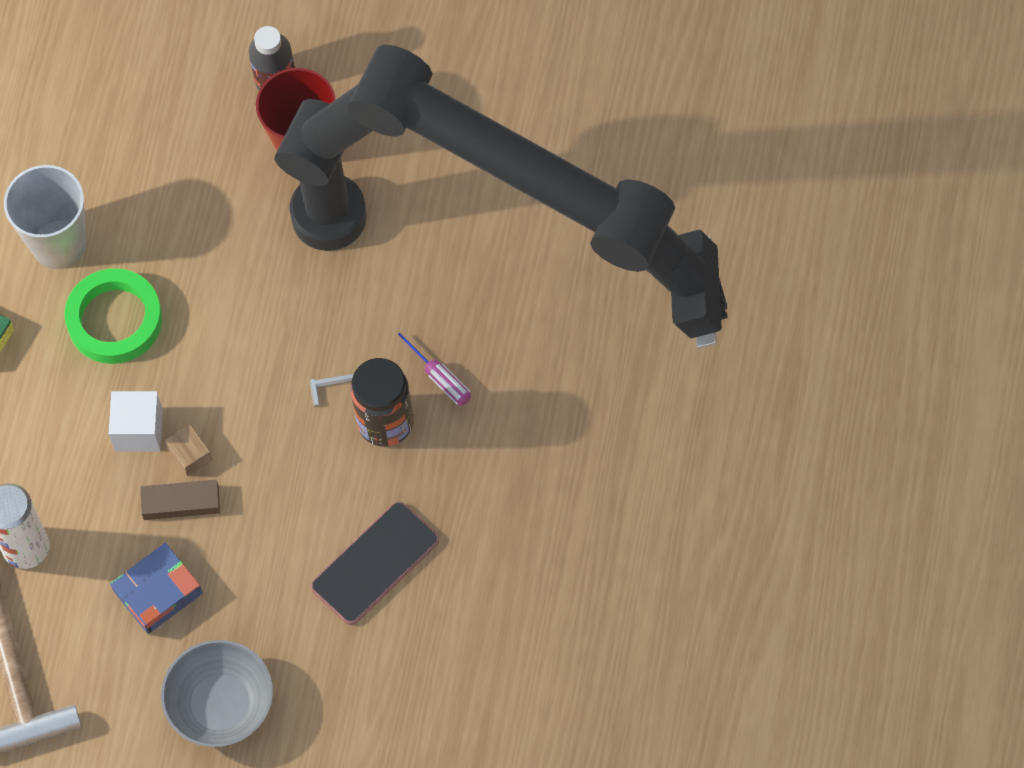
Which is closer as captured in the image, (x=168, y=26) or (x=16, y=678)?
(x=16, y=678)

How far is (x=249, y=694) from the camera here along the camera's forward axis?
13.008ft

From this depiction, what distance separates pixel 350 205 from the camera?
4.160 metres

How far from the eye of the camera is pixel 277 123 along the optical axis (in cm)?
421.8

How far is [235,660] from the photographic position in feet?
13.023

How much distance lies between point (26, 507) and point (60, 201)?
42.0 cm

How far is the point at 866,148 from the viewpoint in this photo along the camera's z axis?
4.202m

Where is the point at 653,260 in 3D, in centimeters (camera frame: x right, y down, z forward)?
(14.8, -12.9, 379.0)

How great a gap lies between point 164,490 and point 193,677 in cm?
22.0

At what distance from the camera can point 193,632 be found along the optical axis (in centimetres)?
400.0

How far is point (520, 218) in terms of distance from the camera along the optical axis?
4.184 meters

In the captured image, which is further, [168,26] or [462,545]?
[168,26]

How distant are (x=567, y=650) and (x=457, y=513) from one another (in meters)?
0.203

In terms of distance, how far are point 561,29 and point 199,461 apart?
0.684 metres

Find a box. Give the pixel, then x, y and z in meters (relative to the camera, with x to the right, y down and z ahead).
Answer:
(156, 588), at (-0.391, 0.225, 3.992)

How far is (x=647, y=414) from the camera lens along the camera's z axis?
408.2cm

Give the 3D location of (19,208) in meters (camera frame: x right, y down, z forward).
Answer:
(-0.560, -0.200, 4.133)
